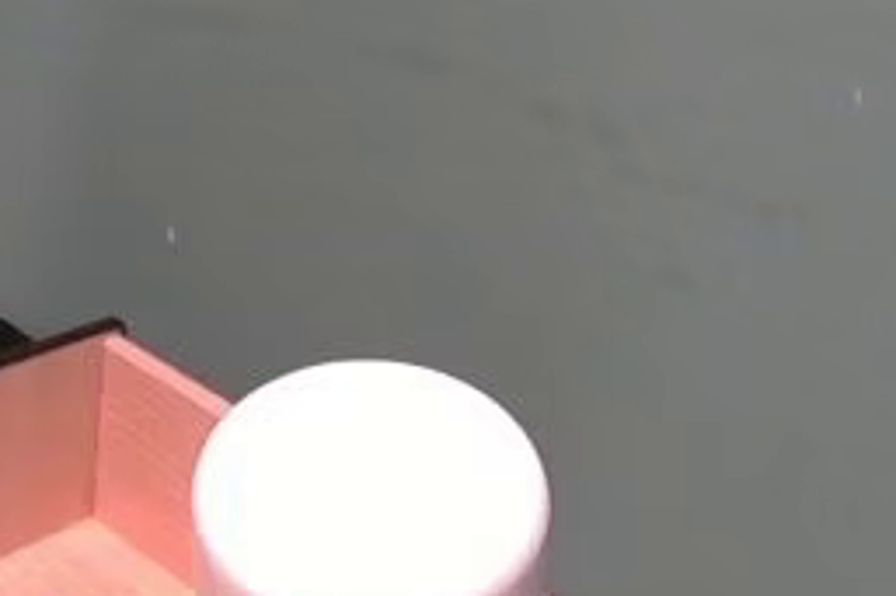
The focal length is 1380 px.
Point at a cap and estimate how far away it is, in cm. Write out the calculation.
Pixel: (367, 496)
Edge pixels: (196, 568), (538, 568)
Span in the image = 538 - 196 = 342 px
Physical span: about 3.2 cm
Distance = focal length * physical span / span in the image = 1380 * 3.2 / 342 = 12.9 cm
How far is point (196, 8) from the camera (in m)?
0.494
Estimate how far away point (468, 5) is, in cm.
41.3
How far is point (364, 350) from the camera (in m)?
0.480
